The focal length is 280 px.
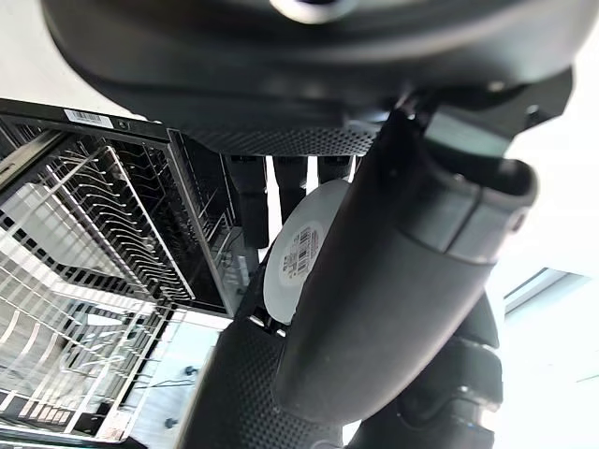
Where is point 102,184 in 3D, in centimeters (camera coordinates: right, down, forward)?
(-32.1, -8.2, 42.6)

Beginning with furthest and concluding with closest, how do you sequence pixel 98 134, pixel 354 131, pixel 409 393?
pixel 98 134, pixel 409 393, pixel 354 131

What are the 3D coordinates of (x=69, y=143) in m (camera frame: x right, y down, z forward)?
(-0.308, -0.120, 0.351)

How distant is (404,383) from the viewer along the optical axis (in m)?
0.061

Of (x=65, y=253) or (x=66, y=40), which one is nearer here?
(x=66, y=40)

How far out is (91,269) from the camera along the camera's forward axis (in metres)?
0.658

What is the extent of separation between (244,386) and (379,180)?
4.41 inches

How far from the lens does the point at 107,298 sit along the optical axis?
0.811 meters

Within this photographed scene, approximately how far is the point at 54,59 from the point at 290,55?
0.371m

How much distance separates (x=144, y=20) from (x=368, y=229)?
0.044 m

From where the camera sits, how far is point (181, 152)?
0.350 m

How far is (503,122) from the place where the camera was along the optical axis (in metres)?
0.044

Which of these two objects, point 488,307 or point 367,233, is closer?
point 367,233

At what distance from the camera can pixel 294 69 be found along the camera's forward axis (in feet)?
0.141

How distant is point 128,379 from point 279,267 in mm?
688

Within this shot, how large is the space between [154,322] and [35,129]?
1.610 ft

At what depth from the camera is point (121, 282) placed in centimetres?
73.8

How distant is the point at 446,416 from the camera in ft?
0.300

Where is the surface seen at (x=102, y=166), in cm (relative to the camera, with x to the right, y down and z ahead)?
(-29.5, -10.1, 39.1)

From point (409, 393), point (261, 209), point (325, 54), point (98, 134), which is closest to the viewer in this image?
point (325, 54)

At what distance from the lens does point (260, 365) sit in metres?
0.131

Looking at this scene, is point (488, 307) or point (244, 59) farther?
point (488, 307)

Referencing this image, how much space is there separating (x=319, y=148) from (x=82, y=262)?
754 mm
